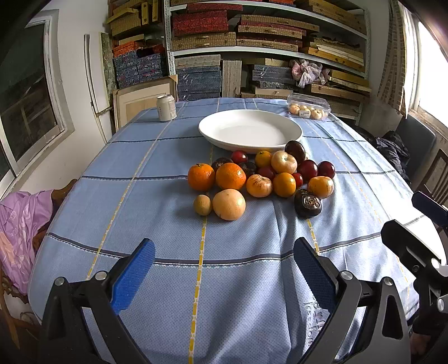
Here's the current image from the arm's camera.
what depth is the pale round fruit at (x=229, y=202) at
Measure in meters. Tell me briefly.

The estimated depth of the pale round fruit at (x=229, y=202) from the camera is 0.228 m.

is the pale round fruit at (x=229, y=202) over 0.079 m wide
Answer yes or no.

No.

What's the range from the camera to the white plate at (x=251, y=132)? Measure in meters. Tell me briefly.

The z-distance from the camera to the white plate at (x=251, y=132) is 0.431 m.

